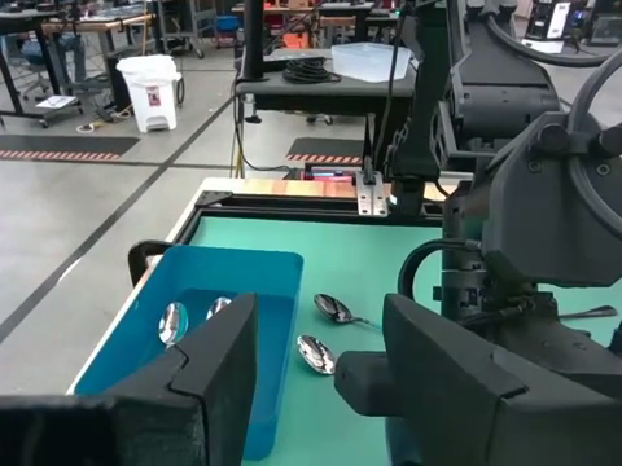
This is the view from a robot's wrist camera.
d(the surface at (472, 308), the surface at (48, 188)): 3.119 meters
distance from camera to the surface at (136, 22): 4.300 meters
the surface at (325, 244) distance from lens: 0.681 meters
